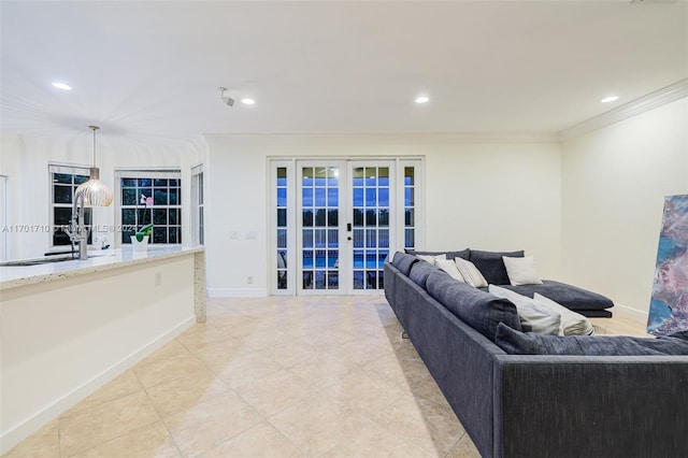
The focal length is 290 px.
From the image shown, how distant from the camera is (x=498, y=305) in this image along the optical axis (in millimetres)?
1395

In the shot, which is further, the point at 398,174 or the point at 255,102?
the point at 398,174

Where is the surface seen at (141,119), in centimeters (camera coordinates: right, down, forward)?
(-271, -146, 392)

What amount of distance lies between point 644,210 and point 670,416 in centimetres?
340

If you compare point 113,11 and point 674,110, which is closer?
point 113,11

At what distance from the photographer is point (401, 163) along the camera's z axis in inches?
191

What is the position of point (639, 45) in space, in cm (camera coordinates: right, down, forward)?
(236, -147, 235)

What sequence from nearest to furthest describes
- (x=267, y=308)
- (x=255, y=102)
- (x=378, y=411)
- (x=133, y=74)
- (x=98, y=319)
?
(x=378, y=411) < (x=98, y=319) < (x=133, y=74) < (x=255, y=102) < (x=267, y=308)

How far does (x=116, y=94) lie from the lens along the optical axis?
3.12 meters

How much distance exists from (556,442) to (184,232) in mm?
5862

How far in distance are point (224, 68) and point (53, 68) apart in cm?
150

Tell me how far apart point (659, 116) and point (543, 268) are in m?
2.37

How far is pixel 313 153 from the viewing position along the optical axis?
4742 millimetres

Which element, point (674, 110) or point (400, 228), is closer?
point (674, 110)

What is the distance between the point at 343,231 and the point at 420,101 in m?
2.29

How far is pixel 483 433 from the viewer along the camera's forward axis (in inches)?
48.5

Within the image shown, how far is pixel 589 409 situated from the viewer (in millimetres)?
1091

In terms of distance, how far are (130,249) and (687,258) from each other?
5782 mm

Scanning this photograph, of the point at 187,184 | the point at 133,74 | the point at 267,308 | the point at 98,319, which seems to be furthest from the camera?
the point at 187,184

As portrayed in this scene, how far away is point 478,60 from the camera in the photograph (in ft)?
8.32

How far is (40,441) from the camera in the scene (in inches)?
64.1

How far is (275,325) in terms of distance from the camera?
3457mm

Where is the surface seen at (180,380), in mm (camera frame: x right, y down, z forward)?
(-1255, 1156, 2248)
